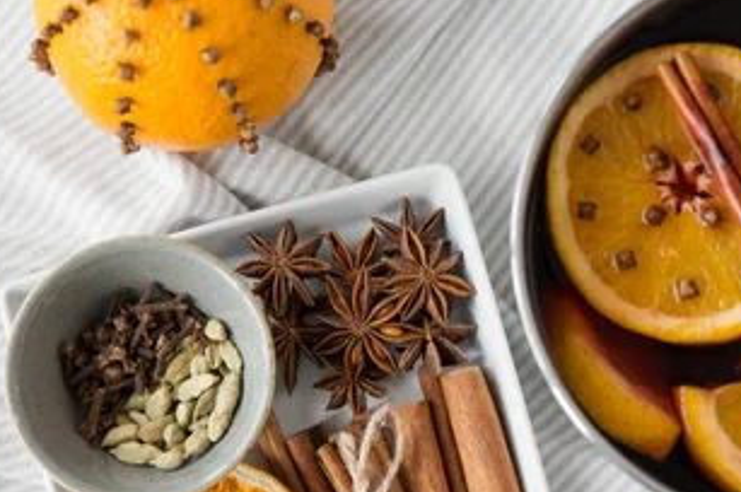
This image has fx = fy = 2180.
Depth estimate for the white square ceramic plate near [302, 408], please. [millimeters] Depth: 639 mm.
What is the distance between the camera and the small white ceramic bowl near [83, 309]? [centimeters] 61.3 cm from the camera.
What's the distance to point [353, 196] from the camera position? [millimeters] It's about 623 mm away.
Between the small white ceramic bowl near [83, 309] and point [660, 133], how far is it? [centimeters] Around 16.9 cm, point to point.
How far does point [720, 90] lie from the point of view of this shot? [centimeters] It's roughly 58.5 cm from the lens.
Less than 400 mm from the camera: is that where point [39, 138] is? no
